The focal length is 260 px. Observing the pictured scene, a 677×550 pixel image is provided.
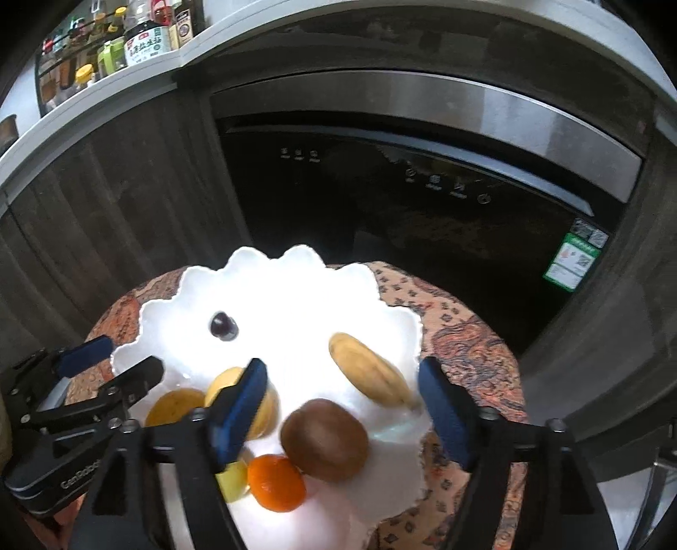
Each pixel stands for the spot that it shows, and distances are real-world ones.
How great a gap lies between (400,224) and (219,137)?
36.3 cm

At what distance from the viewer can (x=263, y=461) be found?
143mm

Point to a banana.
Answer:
[368,375]

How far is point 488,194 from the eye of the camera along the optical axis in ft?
0.707

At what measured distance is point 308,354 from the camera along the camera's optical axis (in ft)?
0.766

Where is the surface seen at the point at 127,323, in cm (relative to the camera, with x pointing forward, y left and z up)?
(28.4, 31.5, -4.6)

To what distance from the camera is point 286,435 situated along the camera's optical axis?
155 millimetres

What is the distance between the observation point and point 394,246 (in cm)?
34.7

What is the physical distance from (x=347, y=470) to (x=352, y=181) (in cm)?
30.7

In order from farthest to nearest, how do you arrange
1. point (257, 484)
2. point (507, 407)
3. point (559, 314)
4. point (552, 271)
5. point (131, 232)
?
point (131, 232)
point (559, 314)
point (552, 271)
point (507, 407)
point (257, 484)

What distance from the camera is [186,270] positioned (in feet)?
0.776

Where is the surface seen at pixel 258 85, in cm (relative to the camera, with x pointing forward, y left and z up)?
(25.9, 11.4, 28.2)

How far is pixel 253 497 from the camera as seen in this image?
155 millimetres

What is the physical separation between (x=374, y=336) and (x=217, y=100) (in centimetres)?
44.2

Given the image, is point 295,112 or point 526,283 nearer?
point 526,283

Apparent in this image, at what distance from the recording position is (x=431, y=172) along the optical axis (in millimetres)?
240

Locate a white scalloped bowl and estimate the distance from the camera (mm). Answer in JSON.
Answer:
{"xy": [394, 322], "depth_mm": 195}

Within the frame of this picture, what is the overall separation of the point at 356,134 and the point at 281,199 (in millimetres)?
198

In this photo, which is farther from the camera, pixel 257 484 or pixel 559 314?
pixel 559 314
